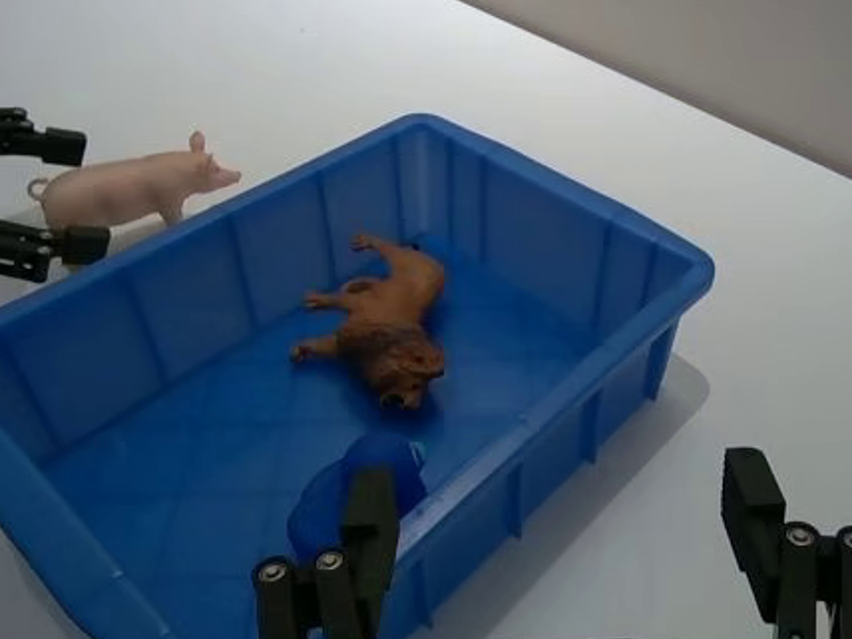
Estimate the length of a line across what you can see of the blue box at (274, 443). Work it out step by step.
Real span: about 25.2 cm
Edge pixels: (27, 560), (693, 247)
Span in the image = sqrt((693 - 27)^2 + (560 - 247)^2) = 736 px
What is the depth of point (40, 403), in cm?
29.0
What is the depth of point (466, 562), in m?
0.28
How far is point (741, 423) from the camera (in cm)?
35.2
